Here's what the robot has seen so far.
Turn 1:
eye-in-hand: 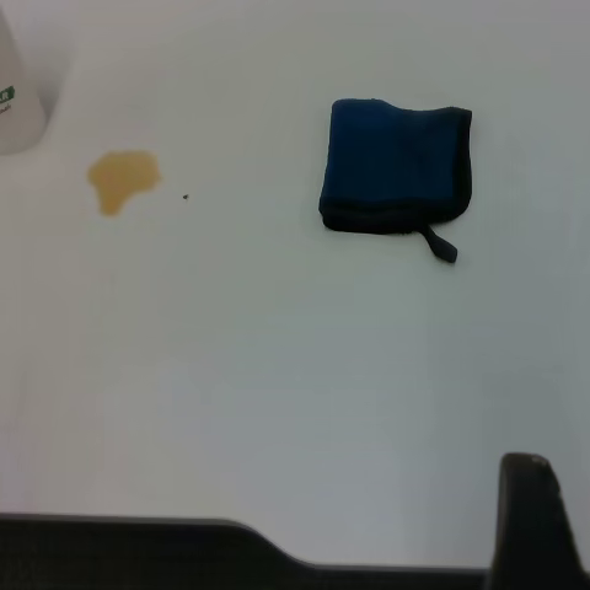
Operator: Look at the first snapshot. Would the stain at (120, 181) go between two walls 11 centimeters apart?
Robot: Yes
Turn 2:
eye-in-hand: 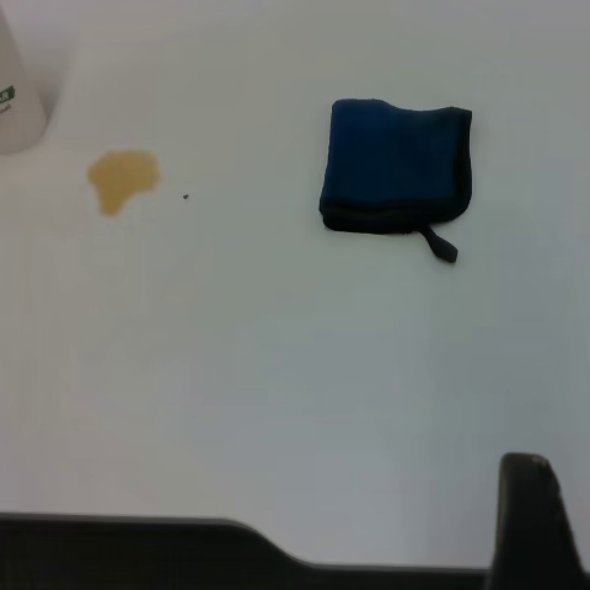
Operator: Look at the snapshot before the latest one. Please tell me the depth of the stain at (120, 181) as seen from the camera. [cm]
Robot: 58.2 centimeters
